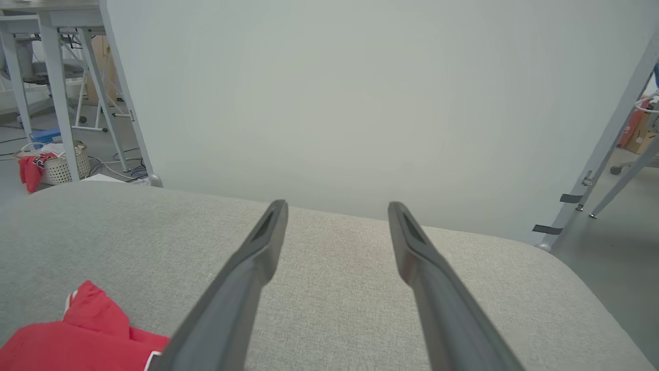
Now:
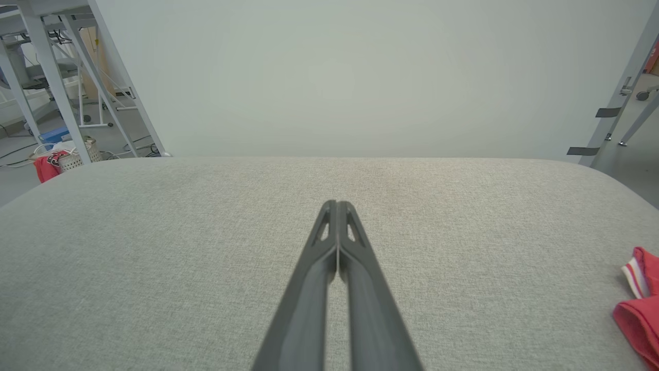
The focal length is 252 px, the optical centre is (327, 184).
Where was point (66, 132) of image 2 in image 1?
[58, 133]
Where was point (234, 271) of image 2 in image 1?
hidden
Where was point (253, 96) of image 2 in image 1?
[247, 137]
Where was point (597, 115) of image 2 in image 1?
[561, 199]
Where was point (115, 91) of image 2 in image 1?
[116, 97]
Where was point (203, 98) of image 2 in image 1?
[199, 131]
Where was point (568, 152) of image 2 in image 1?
[534, 229]
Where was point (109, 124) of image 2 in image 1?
[103, 129]
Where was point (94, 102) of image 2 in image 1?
[94, 104]
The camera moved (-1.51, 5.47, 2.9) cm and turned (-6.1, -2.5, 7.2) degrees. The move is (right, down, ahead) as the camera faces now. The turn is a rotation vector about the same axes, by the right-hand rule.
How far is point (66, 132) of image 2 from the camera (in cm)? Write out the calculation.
Match in image 1: (58, 133)
Lens distortion: too large to triangulate
Depth: about 136.3 cm
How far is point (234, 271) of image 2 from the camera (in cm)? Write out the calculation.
Match in image 1: hidden, so can't triangulate
Depth: about 25.3 cm
